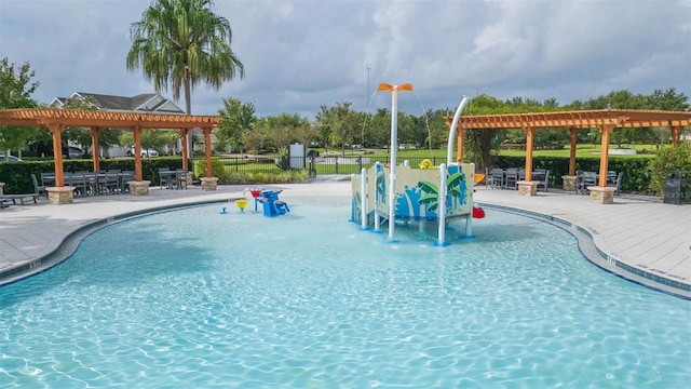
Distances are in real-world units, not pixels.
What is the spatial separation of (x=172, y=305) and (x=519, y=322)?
4.72m

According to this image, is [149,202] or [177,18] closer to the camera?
[149,202]

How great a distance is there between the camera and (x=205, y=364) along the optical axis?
494 centimetres

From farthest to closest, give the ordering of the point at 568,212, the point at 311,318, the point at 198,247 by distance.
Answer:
the point at 568,212
the point at 198,247
the point at 311,318

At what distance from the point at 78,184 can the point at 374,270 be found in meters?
13.9

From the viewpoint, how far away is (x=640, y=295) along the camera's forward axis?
22.4ft

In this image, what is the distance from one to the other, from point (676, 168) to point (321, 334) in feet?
47.6

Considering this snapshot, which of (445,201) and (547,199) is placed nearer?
(445,201)

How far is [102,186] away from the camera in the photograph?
18.7 metres

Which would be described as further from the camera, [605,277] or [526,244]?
[526,244]

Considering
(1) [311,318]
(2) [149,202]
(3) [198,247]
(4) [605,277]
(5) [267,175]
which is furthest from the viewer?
(5) [267,175]

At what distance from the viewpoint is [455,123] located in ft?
35.3

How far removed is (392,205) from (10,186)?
14725mm

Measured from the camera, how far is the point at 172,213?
1477 cm

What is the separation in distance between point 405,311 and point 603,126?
40.6 ft

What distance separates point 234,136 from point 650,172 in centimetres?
4542

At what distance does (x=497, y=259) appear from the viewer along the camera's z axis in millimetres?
9031

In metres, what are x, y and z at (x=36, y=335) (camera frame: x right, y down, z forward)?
(-3.74, 1.70, 5.67)

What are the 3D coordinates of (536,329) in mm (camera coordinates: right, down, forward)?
(2349, 1657, 5781)

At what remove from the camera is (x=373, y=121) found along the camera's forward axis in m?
64.2

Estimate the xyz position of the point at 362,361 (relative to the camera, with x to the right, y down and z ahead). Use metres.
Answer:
(0.18, 1.78, 5.00)

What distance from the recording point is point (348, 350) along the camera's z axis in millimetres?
5246

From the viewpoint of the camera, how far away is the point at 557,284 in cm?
746
